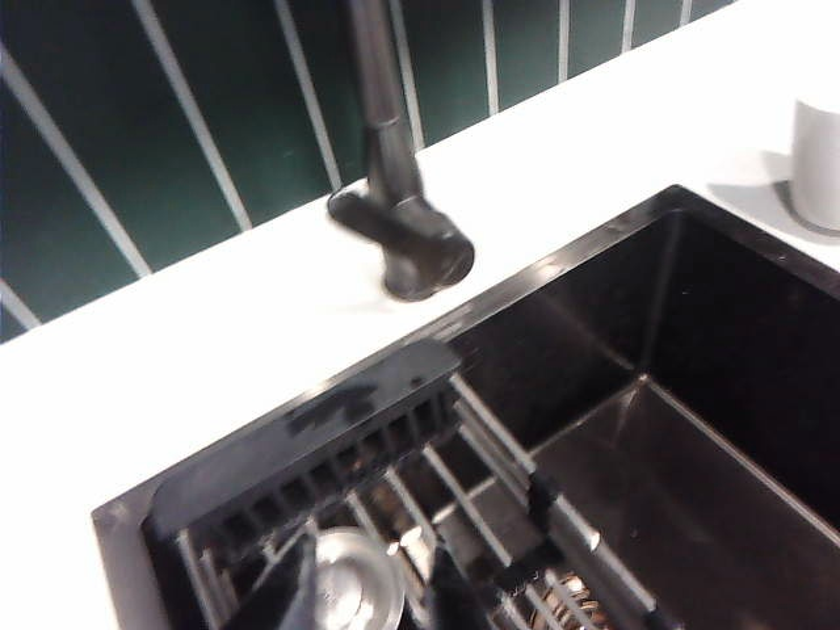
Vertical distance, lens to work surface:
32.7 centimetres
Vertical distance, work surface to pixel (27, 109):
18.8 centimetres
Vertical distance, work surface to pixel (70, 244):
10.3 centimetres
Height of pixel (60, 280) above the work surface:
8.3 centimetres
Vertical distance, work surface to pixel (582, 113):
2.6 centimetres
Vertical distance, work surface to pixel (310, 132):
10.9 centimetres
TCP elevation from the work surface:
23.3 centimetres
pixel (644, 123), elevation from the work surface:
0.0 centimetres
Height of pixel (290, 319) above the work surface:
0.0 centimetres
